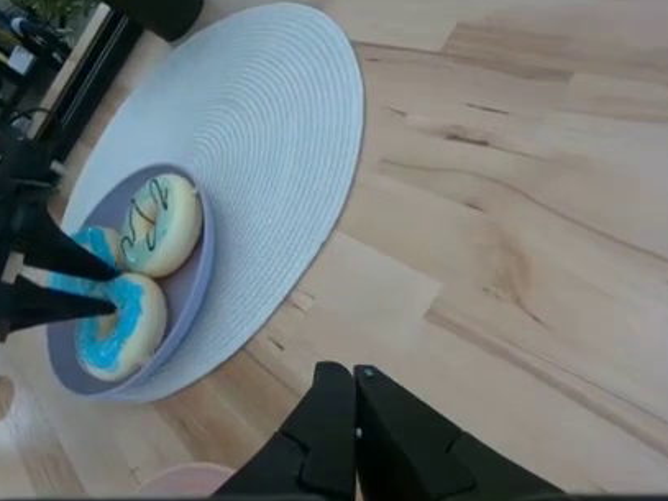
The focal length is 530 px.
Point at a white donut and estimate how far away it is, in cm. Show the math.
Location: (164, 214)
Edge pixels: (146, 275), (180, 175)
Span in the image = √((180 - 146)² + (275 - 175)²) = 106 px
Real span ≈ 7.9 cm
Depth = focal length · real span / span in the image = 530 · 7.9 / 106 = 39.5 cm
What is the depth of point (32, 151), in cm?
38.9
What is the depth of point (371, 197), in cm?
33.2
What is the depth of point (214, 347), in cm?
36.6
